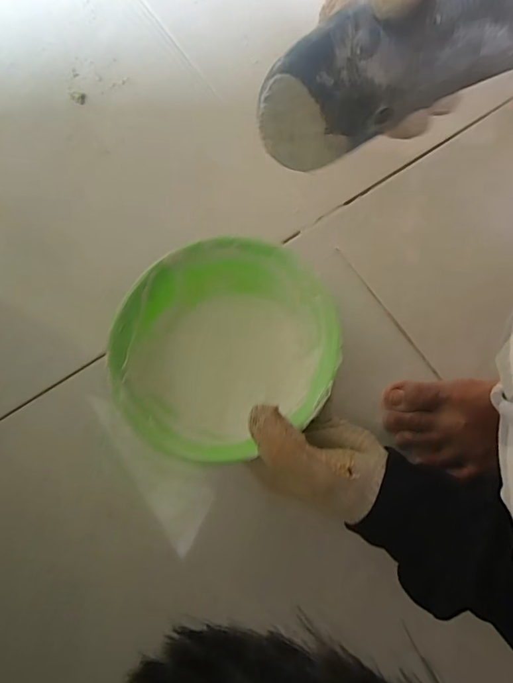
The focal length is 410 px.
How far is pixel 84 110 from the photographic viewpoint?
0.455 m

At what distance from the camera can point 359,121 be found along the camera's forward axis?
0.809ft

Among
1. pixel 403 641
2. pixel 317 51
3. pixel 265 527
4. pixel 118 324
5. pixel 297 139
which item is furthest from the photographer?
pixel 265 527

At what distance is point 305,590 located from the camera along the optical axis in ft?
1.224

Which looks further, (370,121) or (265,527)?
(265,527)

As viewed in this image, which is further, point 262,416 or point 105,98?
point 105,98

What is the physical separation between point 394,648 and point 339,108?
0.413 m

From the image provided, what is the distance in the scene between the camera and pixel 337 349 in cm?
27.3

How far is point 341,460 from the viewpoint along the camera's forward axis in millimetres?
261

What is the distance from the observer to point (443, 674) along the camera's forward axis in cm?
33.4

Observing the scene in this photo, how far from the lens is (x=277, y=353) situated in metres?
0.330

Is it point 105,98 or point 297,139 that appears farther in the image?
point 105,98

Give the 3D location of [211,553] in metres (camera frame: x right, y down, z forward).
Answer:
(-0.044, 0.211, 0.402)

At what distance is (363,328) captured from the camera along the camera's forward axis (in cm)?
39.2

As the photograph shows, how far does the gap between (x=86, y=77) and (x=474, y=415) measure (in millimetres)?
543

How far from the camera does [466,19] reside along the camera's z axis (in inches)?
8.31

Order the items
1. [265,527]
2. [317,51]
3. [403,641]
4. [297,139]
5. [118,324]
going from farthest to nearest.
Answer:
[265,527]
[403,641]
[118,324]
[297,139]
[317,51]

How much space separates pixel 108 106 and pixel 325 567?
0.544 metres

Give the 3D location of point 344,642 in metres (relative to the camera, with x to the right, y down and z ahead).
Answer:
(0.074, 0.254, 0.342)

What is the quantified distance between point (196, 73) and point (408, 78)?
32.2 cm

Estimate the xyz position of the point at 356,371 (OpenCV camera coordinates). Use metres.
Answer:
(0.092, 0.028, 0.375)

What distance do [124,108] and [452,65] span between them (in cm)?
36.3

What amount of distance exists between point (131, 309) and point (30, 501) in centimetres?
25.1
